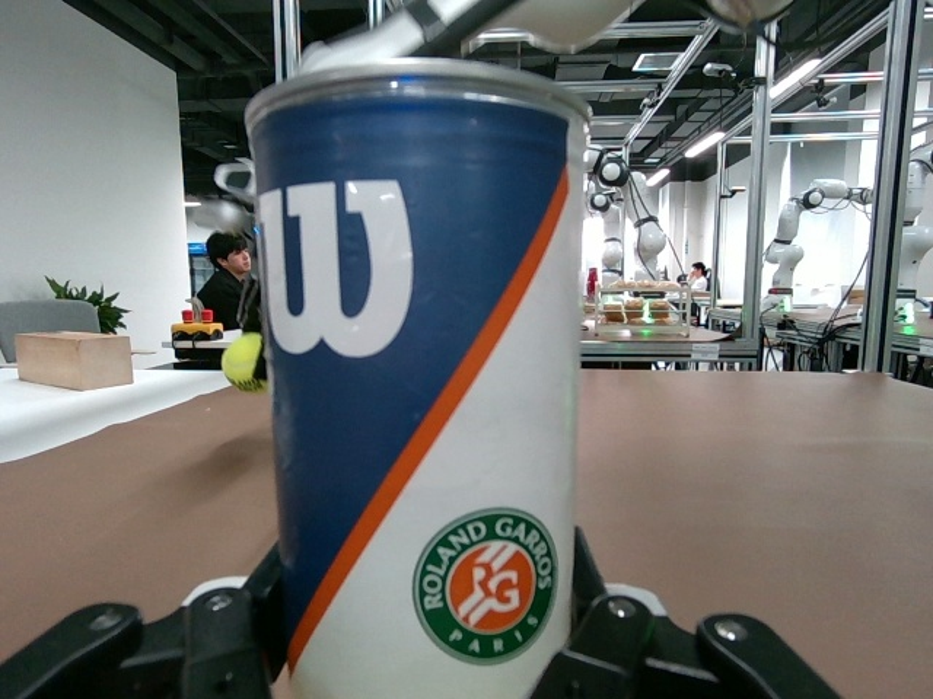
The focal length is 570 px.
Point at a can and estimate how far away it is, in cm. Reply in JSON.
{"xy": [419, 181], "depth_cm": 8.9}
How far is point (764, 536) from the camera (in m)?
0.394
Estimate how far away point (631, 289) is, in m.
2.011
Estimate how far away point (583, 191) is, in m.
0.108
